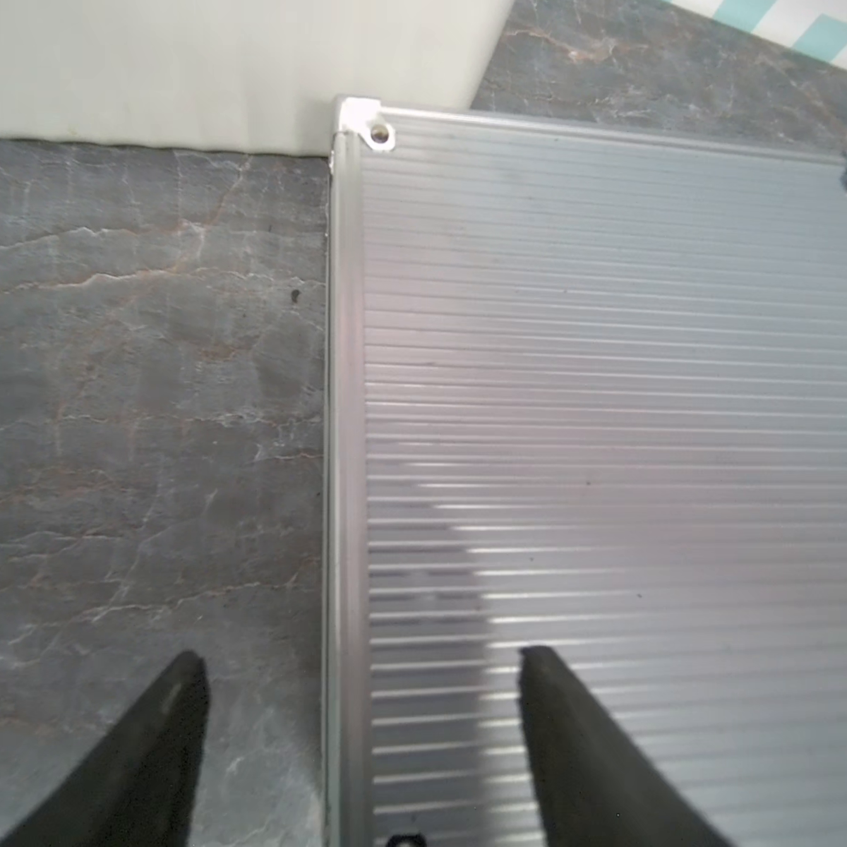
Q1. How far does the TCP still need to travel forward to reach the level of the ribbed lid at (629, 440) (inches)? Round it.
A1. 2 in

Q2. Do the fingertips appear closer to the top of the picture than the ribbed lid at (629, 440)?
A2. no

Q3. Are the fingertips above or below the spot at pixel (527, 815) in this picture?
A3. above

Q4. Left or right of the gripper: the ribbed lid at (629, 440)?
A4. right

